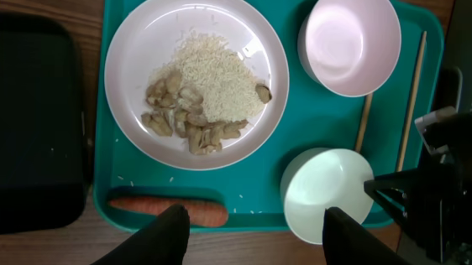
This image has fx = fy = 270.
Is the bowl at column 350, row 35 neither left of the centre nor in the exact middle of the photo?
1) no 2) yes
2
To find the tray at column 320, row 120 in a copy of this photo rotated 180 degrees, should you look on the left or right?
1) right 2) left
2
